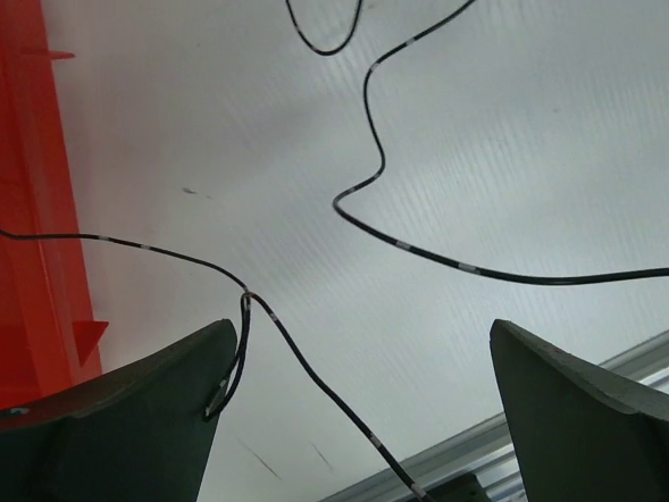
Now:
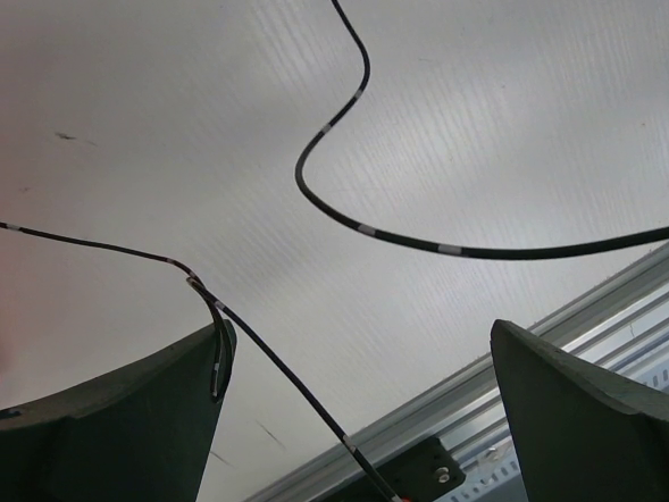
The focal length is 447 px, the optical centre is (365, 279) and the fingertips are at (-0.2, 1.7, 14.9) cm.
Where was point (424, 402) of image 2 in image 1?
[465, 438]
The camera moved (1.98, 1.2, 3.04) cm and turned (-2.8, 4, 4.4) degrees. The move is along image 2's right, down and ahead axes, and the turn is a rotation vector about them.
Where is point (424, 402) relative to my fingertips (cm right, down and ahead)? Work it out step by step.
In image 1: (465, 438)
Lens distortion: small, but the point shifts too little to triangulate reliably
Depth by eye ≈ 35.2 cm
Right of the camera = (x - centre x) * depth / focal length = (424 - 365) * 35.2 / 447 = 4.6 cm
Down from the camera = (y - centre y) * depth / focal length = (402 - 279) * 35.2 / 447 = 9.7 cm
From the fingertips = (right, down, depth) - fingertips = (4.6, 9.7, 35.2) - (-0.2, 1.7, 14.9) = (4.8, 8.0, 20.3) cm
Between the fingers? no
